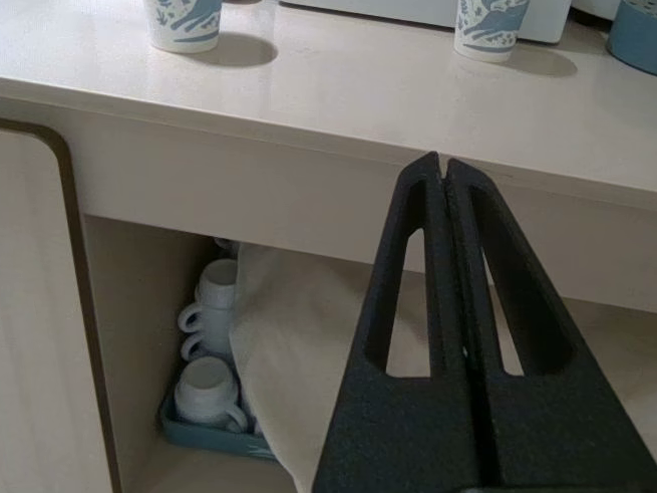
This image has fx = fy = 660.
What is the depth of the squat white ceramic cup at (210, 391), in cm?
74.6
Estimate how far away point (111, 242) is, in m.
0.560
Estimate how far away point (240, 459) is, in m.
0.774
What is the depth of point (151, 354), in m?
0.713
